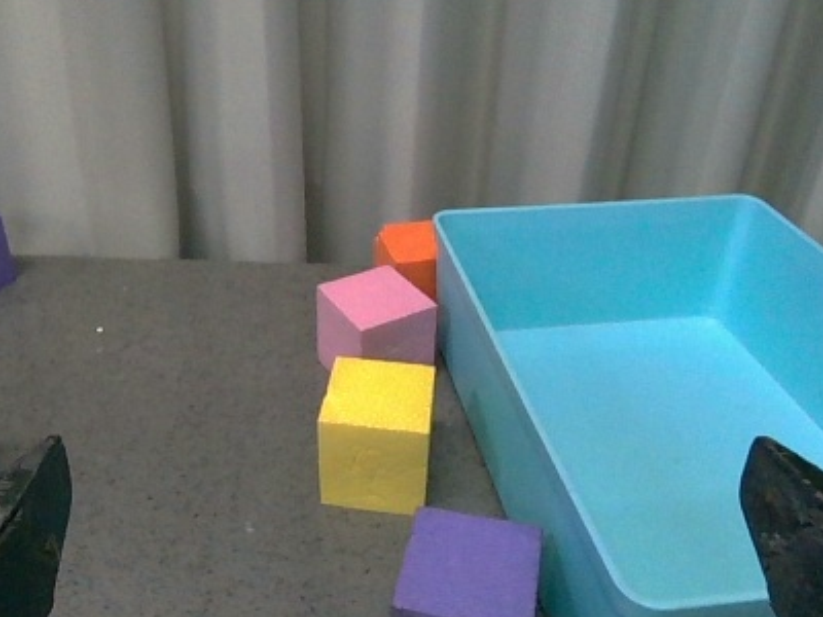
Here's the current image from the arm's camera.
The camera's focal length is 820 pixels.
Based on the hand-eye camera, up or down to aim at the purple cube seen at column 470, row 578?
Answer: Down.
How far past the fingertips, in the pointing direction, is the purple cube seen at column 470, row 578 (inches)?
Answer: 6.2 in.
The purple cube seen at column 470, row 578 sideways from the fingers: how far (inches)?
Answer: Right 2.1 in.
